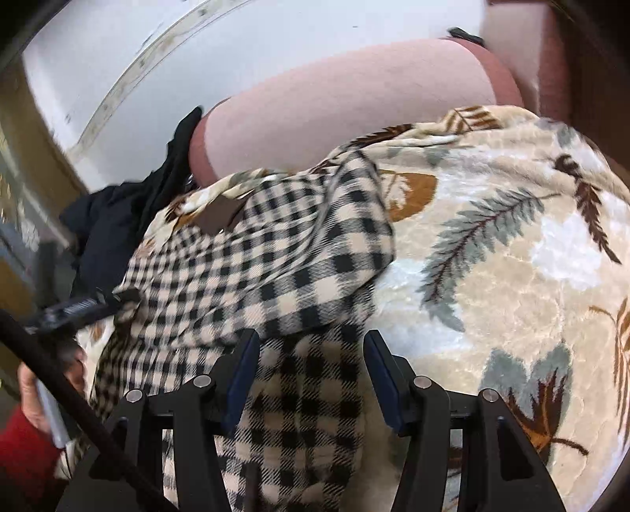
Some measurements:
> The surface at x=479, y=421 vs the leafy blanket at x=512, y=256: is the first one nearer the camera?
yep
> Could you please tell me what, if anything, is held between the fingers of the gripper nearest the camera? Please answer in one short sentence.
The gripper isn't holding anything.
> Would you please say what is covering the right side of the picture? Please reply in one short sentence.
It is a cream blanket with a leaf pattern.
> Which is nearer to us in this shot, the surface at x=316, y=204 or the surface at x=402, y=307?
In this photo, of the surface at x=316, y=204 and the surface at x=402, y=307, the one closer to the camera is the surface at x=402, y=307.
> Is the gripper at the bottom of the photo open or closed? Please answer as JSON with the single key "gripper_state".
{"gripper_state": "open"}
> Work out how far the surface at x=316, y=204 is from the leafy blanket at x=512, y=256.
The distance separating the surface at x=316, y=204 and the leafy blanket at x=512, y=256 is roughly 230mm.
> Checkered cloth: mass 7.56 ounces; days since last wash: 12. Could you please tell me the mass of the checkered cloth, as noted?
7.56 ounces
